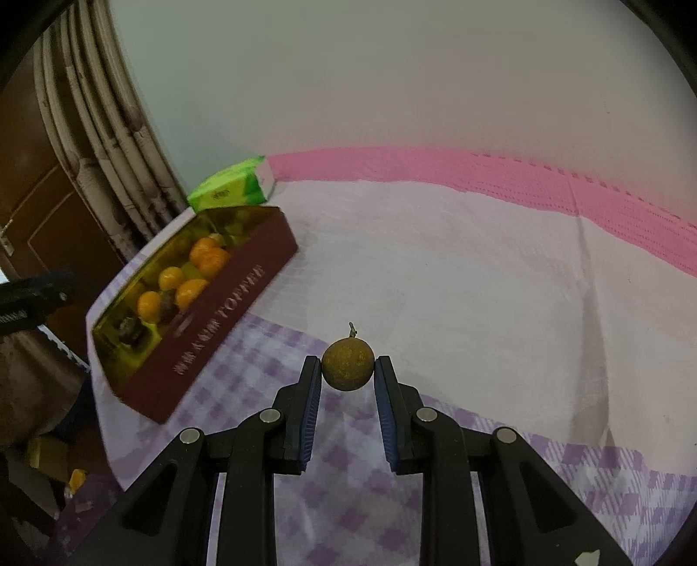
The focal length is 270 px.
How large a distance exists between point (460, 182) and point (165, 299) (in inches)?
14.64

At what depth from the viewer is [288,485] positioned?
0.406 ft

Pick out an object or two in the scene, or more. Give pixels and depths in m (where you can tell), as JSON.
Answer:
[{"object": "brown door", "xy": [39, 213]}, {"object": "small brown longan", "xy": [348, 365], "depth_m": 0.113}, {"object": "table", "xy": [457, 270], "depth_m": 0.206}]

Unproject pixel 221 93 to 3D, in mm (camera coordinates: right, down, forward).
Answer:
(-328, -525, 491)

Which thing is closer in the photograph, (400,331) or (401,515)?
(401,515)

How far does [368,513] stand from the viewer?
10.5 centimetres

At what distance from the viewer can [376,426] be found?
0.458 ft

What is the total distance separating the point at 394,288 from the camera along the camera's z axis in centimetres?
20.8

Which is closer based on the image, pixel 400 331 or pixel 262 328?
pixel 400 331

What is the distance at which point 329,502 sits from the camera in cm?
11.3

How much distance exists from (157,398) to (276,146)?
59.8 cm

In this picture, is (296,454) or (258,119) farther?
(258,119)

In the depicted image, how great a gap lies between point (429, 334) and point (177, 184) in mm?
1307

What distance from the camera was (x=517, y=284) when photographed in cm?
18.0

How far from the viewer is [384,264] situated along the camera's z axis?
0.750 ft

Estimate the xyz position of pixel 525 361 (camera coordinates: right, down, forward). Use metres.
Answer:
(0.113, 0.042, 0.140)

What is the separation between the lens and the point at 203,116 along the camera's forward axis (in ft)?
1.939

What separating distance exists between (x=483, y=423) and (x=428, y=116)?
43.8cm
